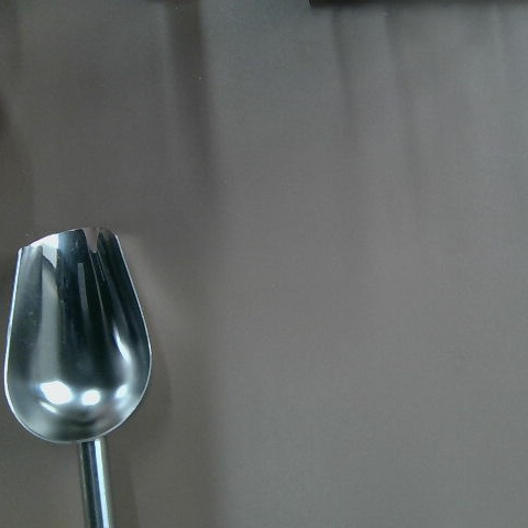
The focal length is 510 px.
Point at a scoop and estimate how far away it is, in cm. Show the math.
Location: (78, 349)
Edge pixels: (4, 369), (148, 382)
Span in the image = sqrt((148 - 4)^2 + (382 - 369)^2) = 145 px
True span ≈ 9.6 cm
Depth = focal length * true span / span in the image = 510 * 9.6 / 145 = 33.8 cm
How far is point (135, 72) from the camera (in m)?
0.383
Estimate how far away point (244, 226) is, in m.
0.383
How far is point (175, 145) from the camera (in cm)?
38.2
